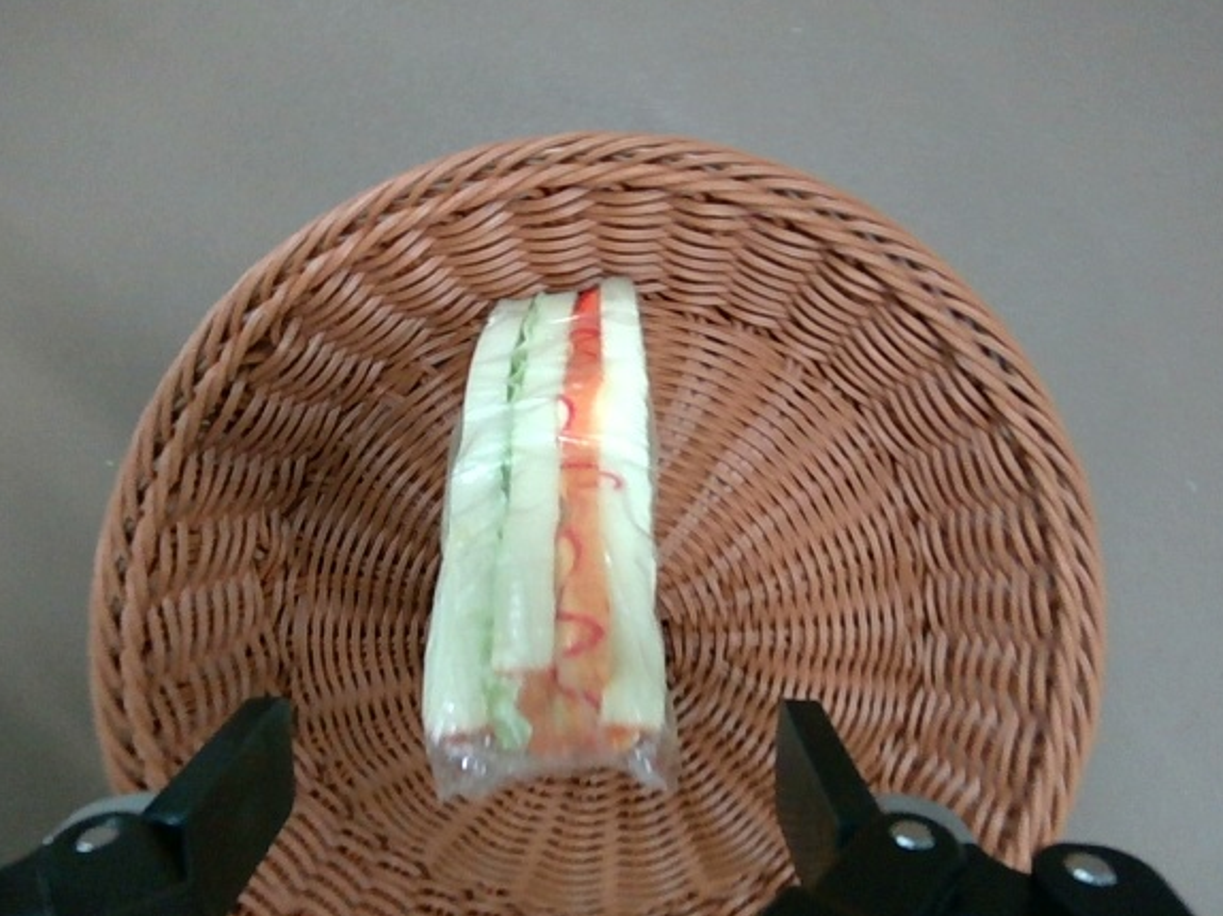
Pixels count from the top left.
Tell me if the sandwich at (552,544) would slide into a 7 centimeters opening without touching the sides.
yes
If I'm looking through this camera, how far away is the sandwich at (552,544)? Reply in plain English.
Roughly 18.5 centimeters from the viewpoint.
